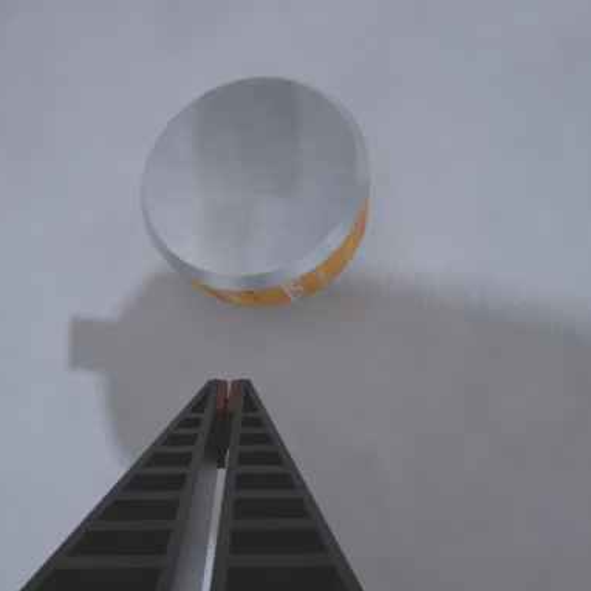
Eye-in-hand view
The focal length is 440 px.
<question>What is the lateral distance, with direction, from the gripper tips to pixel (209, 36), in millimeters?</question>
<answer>Roughly 17 mm to the left.</answer>
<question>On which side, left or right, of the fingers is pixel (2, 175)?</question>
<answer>I'm going with left.</answer>
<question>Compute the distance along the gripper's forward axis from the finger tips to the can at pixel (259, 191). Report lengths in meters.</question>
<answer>Estimated 0.046 m.</answer>
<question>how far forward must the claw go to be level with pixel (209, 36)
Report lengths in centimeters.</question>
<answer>That'd be 13.6 cm.</answer>
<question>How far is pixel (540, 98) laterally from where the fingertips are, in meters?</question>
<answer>Roughly 0.120 m to the right for pixel (540, 98).</answer>
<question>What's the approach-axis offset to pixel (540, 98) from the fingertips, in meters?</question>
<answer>I'd say 0.080 m.</answer>
